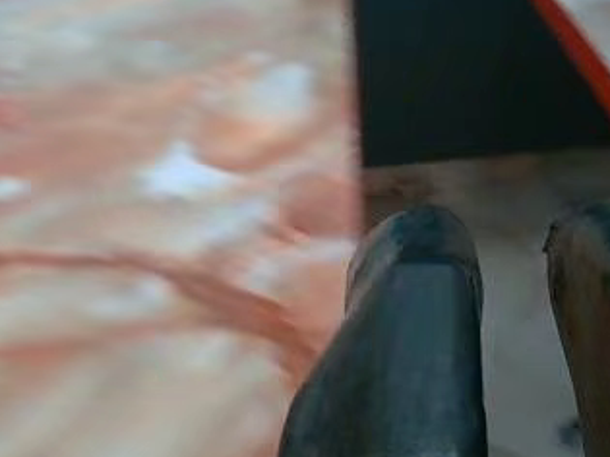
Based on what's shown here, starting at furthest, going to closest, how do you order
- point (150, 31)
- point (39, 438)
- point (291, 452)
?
point (150, 31) > point (39, 438) > point (291, 452)

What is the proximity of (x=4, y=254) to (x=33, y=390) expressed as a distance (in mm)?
68

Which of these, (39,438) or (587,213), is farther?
(39,438)

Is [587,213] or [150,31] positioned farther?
[150,31]

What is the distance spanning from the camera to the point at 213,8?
1.466 feet

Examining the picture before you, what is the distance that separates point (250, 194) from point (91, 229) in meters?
0.053

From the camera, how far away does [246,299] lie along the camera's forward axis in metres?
0.221

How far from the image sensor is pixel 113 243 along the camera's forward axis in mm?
254

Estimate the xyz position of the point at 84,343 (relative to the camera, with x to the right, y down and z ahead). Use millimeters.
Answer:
(-59, 31, 215)

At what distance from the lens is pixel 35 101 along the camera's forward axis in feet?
1.190

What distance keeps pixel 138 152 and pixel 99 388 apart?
127 mm

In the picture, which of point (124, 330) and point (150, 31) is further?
point (150, 31)

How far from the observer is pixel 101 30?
43.9 centimetres

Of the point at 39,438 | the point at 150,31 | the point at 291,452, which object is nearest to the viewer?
the point at 291,452

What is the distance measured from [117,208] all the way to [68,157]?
0.050 meters

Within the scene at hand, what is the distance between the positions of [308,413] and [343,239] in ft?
0.557

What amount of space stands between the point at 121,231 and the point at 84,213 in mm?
20

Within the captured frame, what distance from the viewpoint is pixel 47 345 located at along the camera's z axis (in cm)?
21.7

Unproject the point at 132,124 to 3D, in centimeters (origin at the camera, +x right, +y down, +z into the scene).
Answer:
(-7.0, -4.2, 32.8)

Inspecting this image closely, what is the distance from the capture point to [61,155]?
31.2cm

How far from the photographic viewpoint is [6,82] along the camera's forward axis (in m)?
0.388

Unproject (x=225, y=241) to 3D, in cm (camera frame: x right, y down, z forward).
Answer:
(-2.4, 0.4, 24.7)

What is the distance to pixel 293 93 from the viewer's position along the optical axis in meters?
0.334
